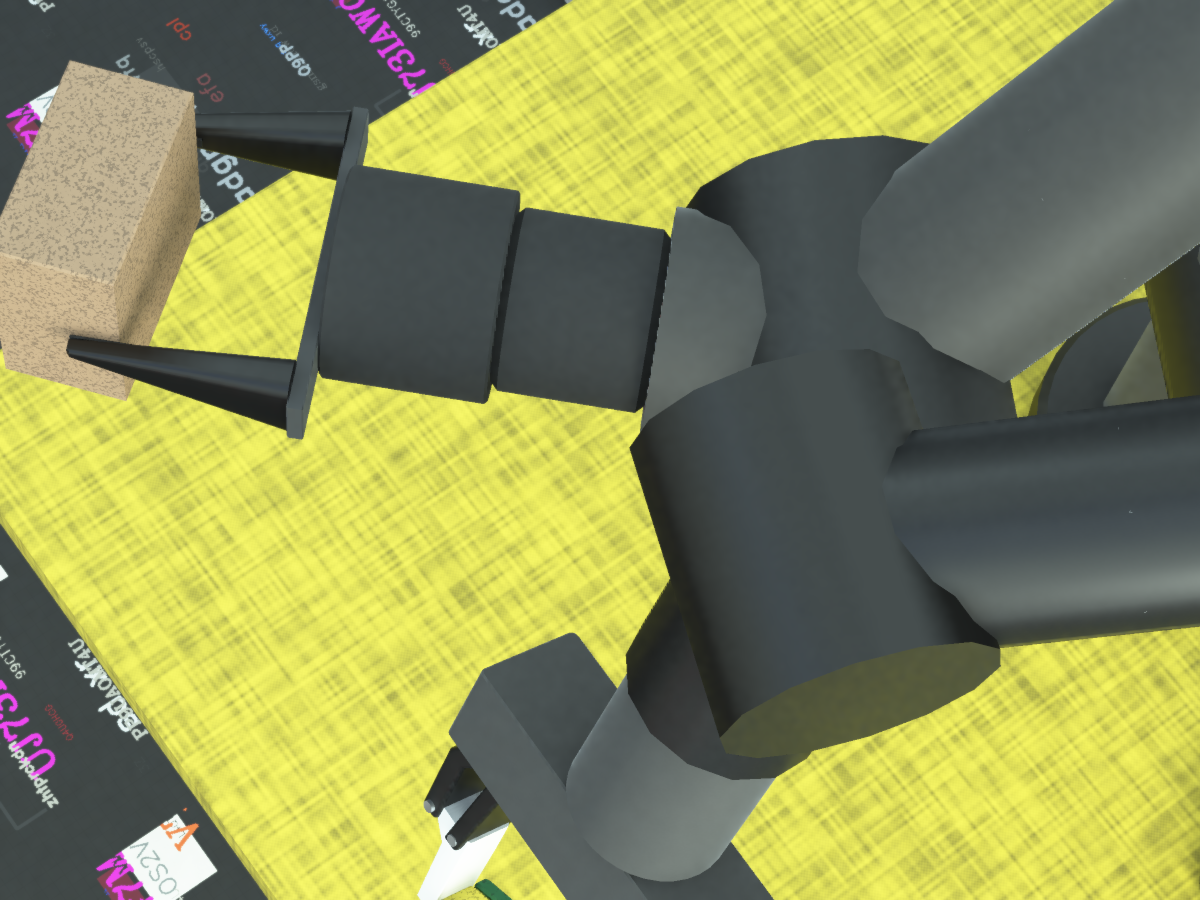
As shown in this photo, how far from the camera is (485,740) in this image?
3.238 ft

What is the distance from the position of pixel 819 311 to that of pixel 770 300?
0.019m

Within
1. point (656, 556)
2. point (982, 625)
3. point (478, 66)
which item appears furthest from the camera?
point (478, 66)

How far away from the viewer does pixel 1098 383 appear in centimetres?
140.5

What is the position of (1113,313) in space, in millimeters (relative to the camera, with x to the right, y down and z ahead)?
(243, -65, 1420)

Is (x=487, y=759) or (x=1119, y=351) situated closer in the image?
(x=487, y=759)

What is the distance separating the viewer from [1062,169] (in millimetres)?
991

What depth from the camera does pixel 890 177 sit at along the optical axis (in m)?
1.045

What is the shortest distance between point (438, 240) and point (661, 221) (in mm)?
429

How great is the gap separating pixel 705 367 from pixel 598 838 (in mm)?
183

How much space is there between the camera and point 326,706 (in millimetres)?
1354

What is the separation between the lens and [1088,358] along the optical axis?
141.0 centimetres

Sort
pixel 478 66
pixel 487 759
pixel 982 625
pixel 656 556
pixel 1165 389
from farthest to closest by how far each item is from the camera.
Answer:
pixel 478 66 → pixel 656 556 → pixel 1165 389 → pixel 487 759 → pixel 982 625

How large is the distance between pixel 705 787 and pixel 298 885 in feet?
1.497

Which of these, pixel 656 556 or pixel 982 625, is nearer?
pixel 982 625

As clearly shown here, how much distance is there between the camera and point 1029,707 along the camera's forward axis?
1379mm

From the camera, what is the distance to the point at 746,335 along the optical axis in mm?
1036

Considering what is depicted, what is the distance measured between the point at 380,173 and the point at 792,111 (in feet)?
1.526

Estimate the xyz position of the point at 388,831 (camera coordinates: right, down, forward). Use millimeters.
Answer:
(-94, 169, 1334)

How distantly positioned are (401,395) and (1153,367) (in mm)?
351

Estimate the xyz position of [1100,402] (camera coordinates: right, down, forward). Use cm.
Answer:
(23.3, -2.2, 140.1)

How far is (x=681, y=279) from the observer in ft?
3.408
